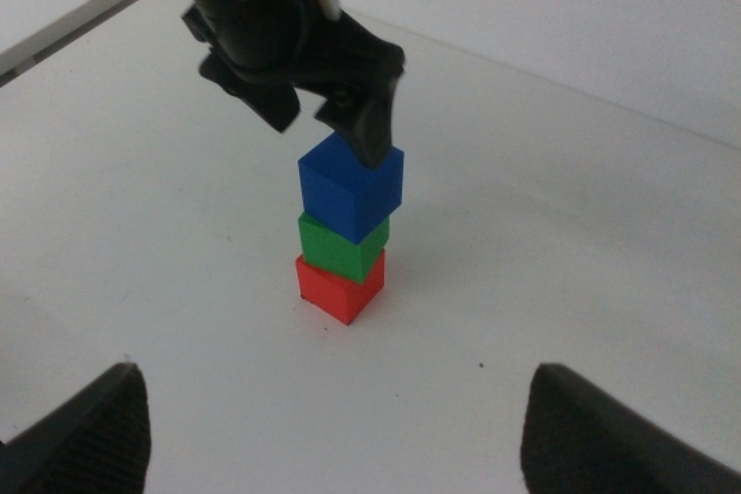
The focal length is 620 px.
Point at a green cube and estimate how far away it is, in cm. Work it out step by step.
Position in the image: (343, 258)
Edge pixels: (302, 246), (380, 251)
Apparent size = √((380 − 302)² + (251 − 246)²) = 78 px
True size ≈ 5.7 cm
Distance from the camera = focal length × true size / apparent size = 620 × 5.7 / 78 = 45.3 cm
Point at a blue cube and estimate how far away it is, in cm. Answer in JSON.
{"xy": [351, 194], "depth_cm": 38.1}
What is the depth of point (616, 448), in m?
0.09
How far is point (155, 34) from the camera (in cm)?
75.1
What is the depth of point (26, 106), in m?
0.69
